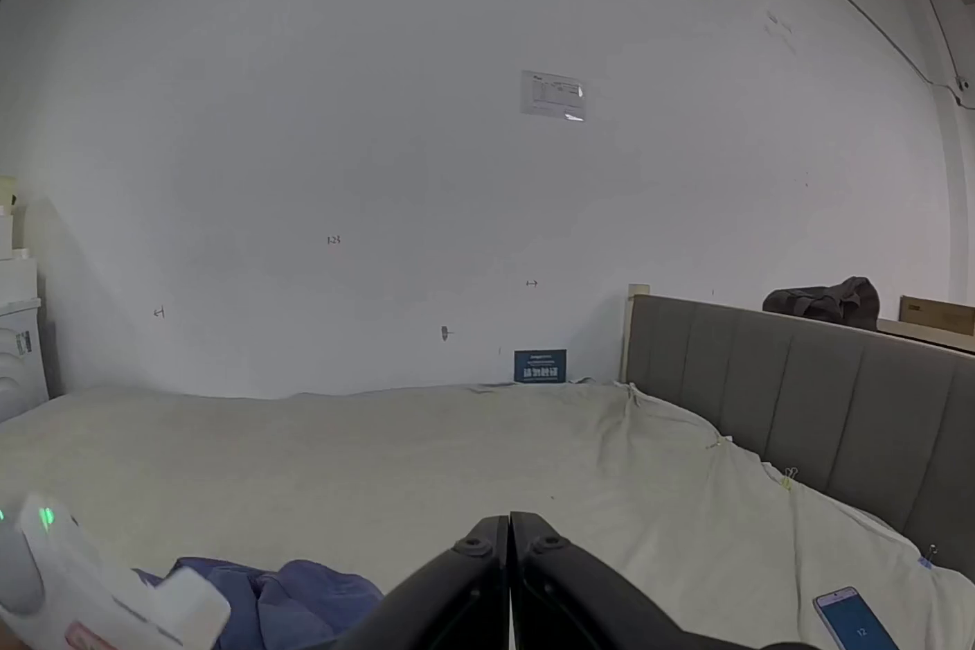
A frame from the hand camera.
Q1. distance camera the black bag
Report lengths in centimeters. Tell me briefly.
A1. From the viewpoint of this photo, the black bag is 72.7cm away.

